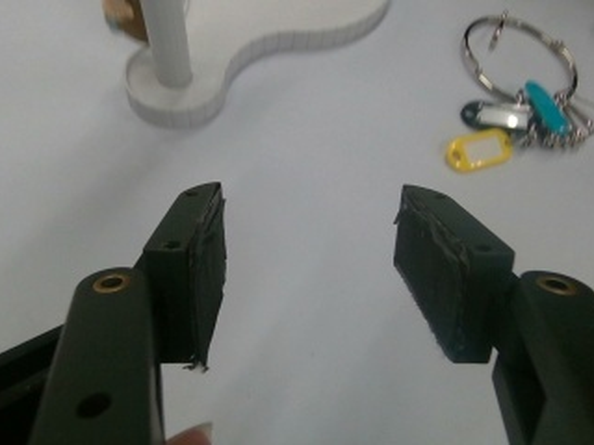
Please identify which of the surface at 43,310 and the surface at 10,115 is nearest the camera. The surface at 43,310 is nearer the lens.
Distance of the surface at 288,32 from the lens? It's 0.263 meters away.
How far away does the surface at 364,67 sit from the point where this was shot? Somewhere near 0.276 meters.
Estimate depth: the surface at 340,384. It's 0.189 meters away.
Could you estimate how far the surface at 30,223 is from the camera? It's roughly 0.199 meters from the lens.
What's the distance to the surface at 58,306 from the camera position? It's about 0.185 meters away.
